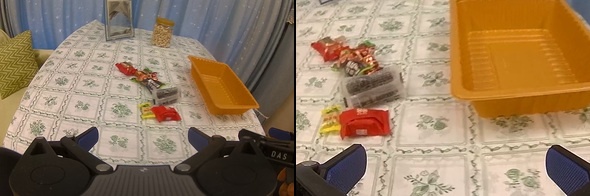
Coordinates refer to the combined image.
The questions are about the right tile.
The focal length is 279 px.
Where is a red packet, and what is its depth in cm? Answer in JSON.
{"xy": [364, 123], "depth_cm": 32.6}
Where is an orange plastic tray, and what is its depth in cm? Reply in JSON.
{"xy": [531, 50], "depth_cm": 46.4}
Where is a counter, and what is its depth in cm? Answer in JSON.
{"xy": [442, 173], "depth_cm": 29.2}
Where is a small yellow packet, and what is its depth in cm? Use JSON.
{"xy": [331, 119], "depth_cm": 34.1}
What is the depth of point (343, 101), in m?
0.38
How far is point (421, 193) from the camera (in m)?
0.27
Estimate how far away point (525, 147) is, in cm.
31.2
